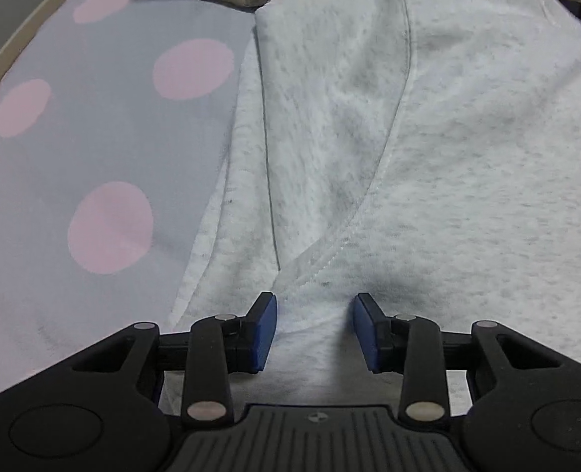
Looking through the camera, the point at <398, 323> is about 10.6 centimetres away.
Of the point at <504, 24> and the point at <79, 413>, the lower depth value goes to the point at <79, 413>.
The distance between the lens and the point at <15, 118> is 28.6 centimetres.
